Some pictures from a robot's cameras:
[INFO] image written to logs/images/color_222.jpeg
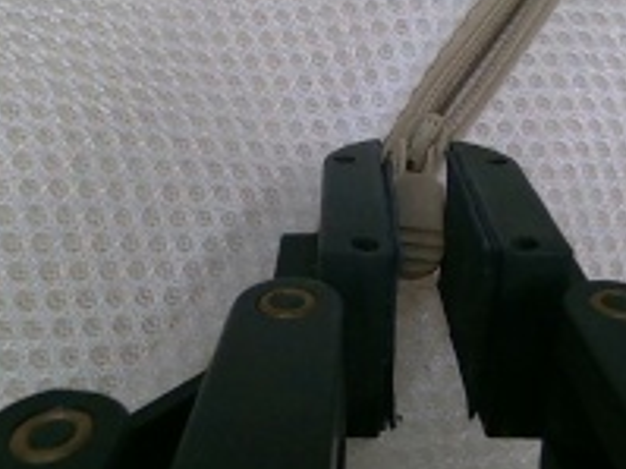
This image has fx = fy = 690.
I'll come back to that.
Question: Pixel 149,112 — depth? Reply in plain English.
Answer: Roughly 12.3 centimeters from the viewpoint.

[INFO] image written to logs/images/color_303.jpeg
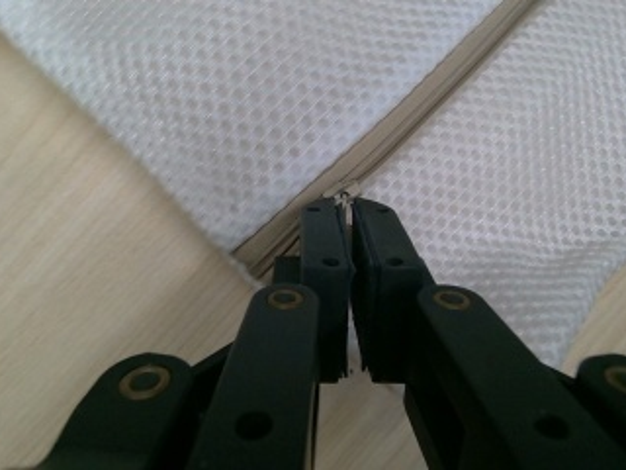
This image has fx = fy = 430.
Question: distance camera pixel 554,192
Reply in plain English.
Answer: Looks like 12.2 centimeters.

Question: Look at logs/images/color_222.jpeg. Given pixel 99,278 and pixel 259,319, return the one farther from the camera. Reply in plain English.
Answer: My answer is pixel 99,278.

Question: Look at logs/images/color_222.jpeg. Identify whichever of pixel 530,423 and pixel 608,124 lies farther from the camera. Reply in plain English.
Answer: Pixel 608,124 is further away.

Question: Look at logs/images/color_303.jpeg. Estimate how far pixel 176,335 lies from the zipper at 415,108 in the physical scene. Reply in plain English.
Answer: That's roughly 9.3 centimeters.

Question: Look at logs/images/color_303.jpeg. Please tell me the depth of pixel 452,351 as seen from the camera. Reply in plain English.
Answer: I'd estimate 6.2 centimeters.

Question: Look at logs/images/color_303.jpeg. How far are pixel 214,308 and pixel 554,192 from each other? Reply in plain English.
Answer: roughly 10.3 centimeters

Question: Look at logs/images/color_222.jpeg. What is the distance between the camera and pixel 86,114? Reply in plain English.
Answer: It's 12.2 centimeters away.

